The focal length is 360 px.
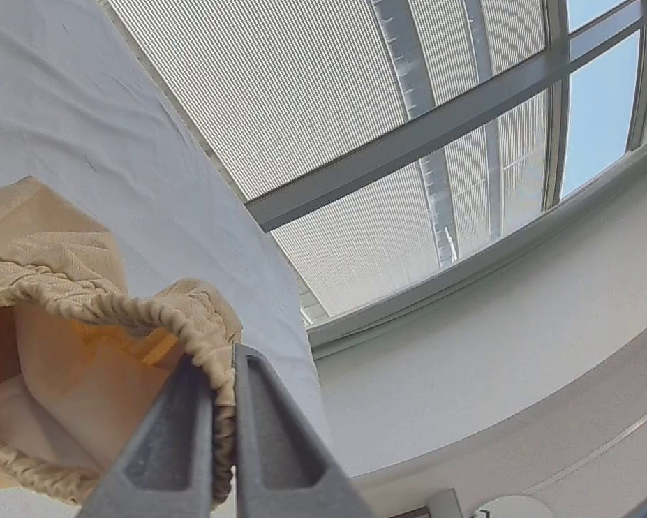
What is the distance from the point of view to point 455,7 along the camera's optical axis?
1.216 m

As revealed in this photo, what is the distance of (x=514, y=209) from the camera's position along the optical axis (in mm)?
2225

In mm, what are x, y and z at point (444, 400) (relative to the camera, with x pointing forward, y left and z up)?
(2083, -692, -798)

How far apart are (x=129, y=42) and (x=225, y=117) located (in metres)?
0.456

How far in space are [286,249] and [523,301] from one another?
1472 mm

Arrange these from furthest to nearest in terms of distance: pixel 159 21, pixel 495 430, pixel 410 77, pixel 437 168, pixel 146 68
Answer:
pixel 495 430, pixel 437 168, pixel 410 77, pixel 146 68, pixel 159 21

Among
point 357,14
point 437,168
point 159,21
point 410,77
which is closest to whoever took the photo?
point 159,21

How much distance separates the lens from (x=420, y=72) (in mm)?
1394

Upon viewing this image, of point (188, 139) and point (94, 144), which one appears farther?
point (188, 139)

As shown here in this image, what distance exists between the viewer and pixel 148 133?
0.754 metres

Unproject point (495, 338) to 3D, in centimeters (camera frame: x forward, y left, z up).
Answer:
(214.2, -99.8, -48.0)

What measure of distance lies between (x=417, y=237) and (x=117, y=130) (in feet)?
5.547

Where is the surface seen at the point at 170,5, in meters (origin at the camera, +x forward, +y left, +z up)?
(0.853, 0.437, 0.767)

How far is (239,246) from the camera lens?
116.2cm

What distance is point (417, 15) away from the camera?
1189 millimetres

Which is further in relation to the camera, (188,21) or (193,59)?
(193,59)

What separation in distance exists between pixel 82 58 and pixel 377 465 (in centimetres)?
228.3

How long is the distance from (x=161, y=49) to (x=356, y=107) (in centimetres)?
81.4

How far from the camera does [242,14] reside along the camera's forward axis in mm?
964

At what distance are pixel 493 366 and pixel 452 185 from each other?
1.045 m

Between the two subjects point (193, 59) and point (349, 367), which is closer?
point (193, 59)

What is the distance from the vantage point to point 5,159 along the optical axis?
303 millimetres

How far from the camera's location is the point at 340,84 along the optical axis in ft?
4.305
